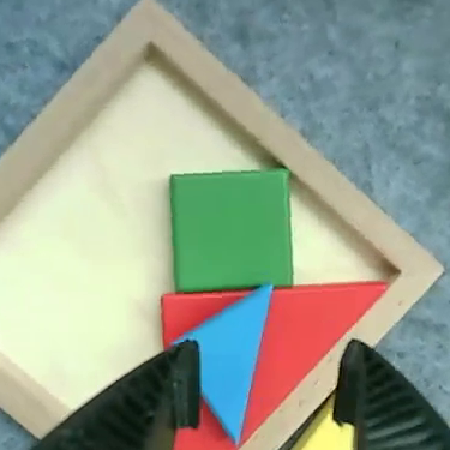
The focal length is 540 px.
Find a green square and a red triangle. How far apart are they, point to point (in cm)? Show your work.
Green square: pixel (231, 222), depth ≈ 15.9 cm
Red triangle: pixel (309, 316), depth ≈ 16.2 cm
Difference across the image ≈ 3.6 cm
Depth difference = 16.2 - 15.9 = 0.3 cm
Distance = sqrt(difference across the image^2 + depth difference^2) = sqrt(3.6^2 + 0.3^2) = 3.6 cm
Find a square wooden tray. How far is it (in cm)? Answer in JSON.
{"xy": [34, 291], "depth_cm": 16.9}
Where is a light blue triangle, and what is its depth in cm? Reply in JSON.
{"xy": [228, 339], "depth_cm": 15.8}
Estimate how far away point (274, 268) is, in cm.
16.0
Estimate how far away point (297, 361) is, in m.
0.163
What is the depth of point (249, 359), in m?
0.159
